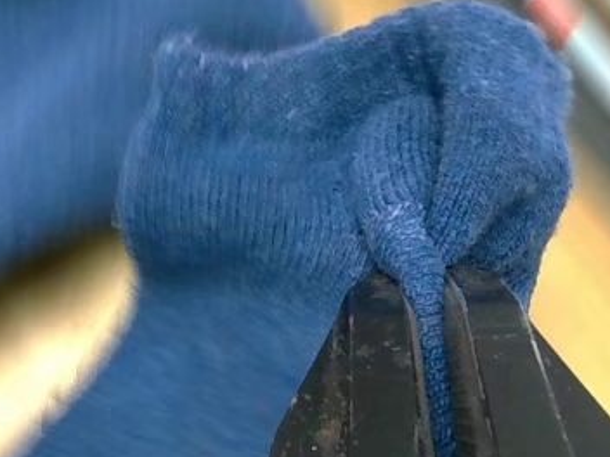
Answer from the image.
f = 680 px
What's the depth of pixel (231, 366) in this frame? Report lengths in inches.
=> 4.8
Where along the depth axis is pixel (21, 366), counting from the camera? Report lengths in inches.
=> 6.6
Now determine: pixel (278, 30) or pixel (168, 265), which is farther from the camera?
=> pixel (278, 30)
